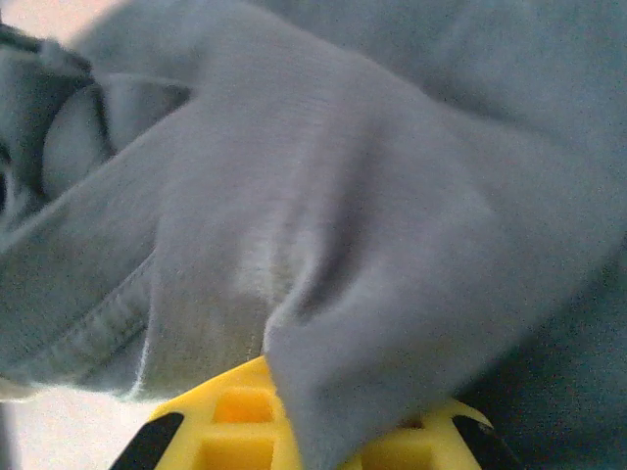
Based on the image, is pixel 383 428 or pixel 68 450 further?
pixel 68 450

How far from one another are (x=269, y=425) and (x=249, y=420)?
1.3 centimetres

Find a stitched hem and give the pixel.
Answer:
(88, 338)

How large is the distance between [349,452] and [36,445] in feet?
0.979

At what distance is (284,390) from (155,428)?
2.1cm

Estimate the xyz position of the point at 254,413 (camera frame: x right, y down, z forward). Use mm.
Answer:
(-11, 34, 72)

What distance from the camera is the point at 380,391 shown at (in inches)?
2.46

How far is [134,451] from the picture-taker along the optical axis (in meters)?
0.055

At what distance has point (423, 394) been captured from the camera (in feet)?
0.218

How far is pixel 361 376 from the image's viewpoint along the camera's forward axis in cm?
6.2

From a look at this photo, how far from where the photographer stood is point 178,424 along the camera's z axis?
61 mm

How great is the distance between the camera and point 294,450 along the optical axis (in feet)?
0.180

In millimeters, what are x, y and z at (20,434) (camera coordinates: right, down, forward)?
(-206, 141, 270)

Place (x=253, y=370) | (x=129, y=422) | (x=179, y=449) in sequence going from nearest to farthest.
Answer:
(x=179, y=449), (x=253, y=370), (x=129, y=422)

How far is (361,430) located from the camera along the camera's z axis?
0.198 ft

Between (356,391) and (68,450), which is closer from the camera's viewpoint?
(356,391)

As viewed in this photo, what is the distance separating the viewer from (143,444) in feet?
0.184
